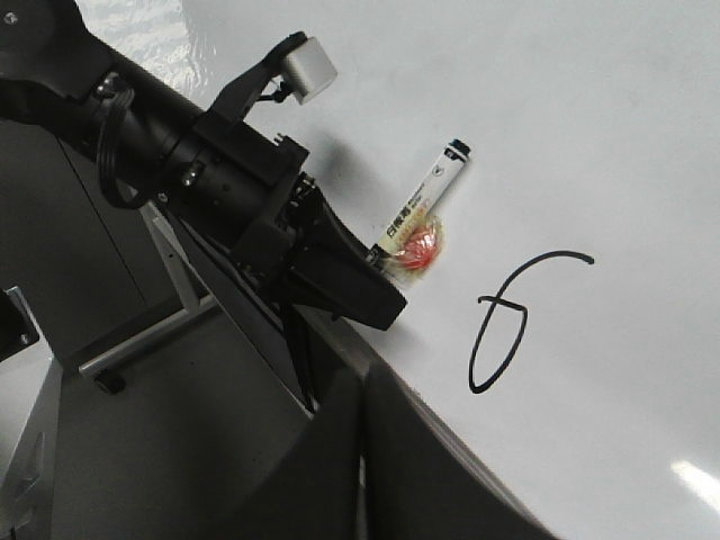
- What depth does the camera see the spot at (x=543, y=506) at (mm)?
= 290
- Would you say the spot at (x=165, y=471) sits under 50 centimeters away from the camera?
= No
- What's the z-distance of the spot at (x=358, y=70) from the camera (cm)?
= 41.6
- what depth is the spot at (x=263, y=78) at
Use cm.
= 29.7
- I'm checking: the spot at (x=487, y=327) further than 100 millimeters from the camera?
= Yes
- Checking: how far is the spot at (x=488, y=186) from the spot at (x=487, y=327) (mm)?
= 86
